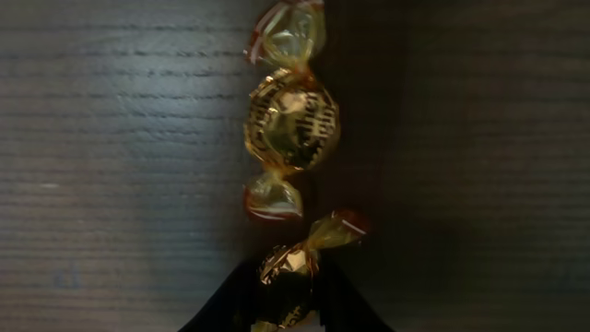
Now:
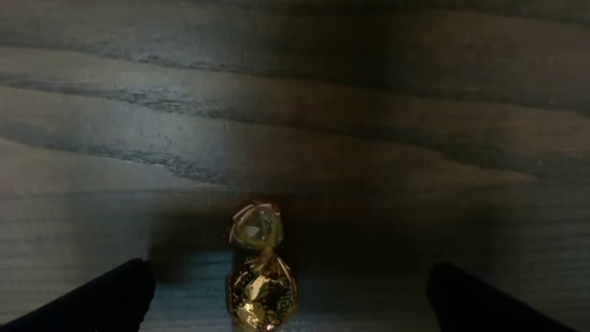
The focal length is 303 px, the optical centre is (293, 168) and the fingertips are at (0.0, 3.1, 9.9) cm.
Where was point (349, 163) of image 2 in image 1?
out of view
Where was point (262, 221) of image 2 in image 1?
[295, 29]
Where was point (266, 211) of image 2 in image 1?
[302, 12]
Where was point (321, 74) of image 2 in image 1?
out of view
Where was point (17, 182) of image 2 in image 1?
out of view
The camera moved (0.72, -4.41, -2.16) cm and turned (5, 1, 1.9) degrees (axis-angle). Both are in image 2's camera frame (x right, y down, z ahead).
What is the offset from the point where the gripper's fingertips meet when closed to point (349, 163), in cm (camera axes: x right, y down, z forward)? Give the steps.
Match in image 1: out of view, so can't triangulate
Depth by eye ≈ 9.8 cm
Right of the camera = (x − centre x) × depth / focal length = (349 − 293) × 9.8 / 303 = 1.8 cm
Down from the camera = (y − centre y) × depth / focal length = (163 − 168) × 9.8 / 303 = -0.2 cm
Offset = (right, down, depth) − fingertips = (1.8, -0.2, 9.8) − (0.0, 3.1, 9.9) = (1.8, -3.3, -0.1) cm
Between the fingers? no
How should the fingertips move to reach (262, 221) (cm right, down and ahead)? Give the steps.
Match in image 1: (295, 29)
Lens distortion: small
Without the rotation = (295, 29) rotated by (-5, -1, -1.9) degrees = (286, 60)
Shift in y = 60 − 221 = -161 px
Pixels from centre = 60 − 168 = -108 px
Depth = (focal length × move down − pixels from centre × move ahead) / shift = (303 × (-4.41) − (-108) × (-2.16)) / (-161) = (-1336.23 − 233.28) / (-161) = -1569.51 / (-161) = 9.7 cm
Right of the camera = (x − centre x) × depth / focal length = (262 − 293) × 9.7 / 303 = -1.0 cm
Down from the camera = (y − centre y) × depth / focal length = (221 − 168) × 9.7 / 303 = 1.7 cm
Offset = (right, down, depth) − fingertips = (-1.0, 1.7, 9.7) − (0.0, 3.1, 9.9) = (-1.0, -1.4, -0.2) cm
Between the fingers? maybe
